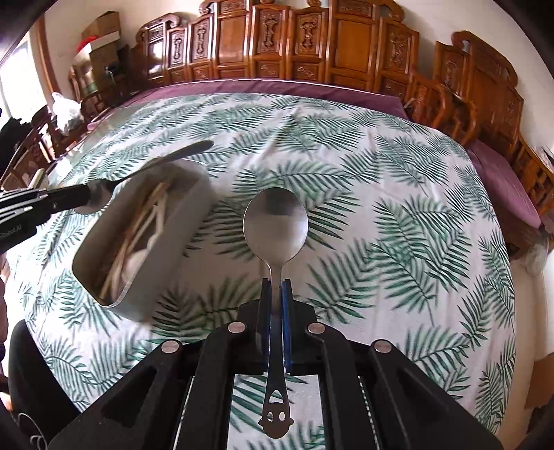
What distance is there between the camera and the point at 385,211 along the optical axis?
0.269 m

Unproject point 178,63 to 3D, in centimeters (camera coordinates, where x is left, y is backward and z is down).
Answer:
(69.2, -104.1, -121.3)

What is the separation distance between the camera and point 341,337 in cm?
7.3

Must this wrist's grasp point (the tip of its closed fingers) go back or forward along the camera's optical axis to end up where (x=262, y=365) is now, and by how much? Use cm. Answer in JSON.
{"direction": "back", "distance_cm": 6.4}

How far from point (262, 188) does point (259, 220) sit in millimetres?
168

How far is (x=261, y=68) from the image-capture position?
38.29 inches

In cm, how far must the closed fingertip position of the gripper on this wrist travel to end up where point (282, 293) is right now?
1.9

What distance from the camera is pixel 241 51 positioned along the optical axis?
3.008ft

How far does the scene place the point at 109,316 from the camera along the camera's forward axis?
0.191m

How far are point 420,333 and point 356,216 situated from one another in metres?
0.168

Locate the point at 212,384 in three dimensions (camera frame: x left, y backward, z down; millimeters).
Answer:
(19, -51, 46)

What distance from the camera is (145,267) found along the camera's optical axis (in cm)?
17.9

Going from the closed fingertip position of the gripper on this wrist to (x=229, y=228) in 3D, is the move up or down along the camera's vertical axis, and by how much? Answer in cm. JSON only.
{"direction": "up", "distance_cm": 4.2}

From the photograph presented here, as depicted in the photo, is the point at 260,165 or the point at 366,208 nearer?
the point at 366,208

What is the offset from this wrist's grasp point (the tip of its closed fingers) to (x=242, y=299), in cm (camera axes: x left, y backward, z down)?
(3.5, -8.0, 3.1)

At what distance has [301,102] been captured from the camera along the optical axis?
0.483 metres

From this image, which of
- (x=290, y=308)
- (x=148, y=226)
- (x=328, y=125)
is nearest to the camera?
(x=290, y=308)

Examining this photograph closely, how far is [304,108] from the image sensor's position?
18.05 inches

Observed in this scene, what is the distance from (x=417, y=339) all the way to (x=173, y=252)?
11.32 inches

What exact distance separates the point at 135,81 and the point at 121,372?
6.807ft

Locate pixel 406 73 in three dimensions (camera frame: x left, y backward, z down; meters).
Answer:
(-0.677, -0.707, -0.828)

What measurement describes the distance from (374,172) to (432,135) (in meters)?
0.322

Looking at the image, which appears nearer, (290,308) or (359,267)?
(290,308)

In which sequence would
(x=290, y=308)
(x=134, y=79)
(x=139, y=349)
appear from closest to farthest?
(x=290, y=308), (x=139, y=349), (x=134, y=79)

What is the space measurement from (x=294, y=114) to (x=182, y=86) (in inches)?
45.47

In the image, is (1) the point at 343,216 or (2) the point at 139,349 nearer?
(2) the point at 139,349

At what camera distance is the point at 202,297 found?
0.210 meters
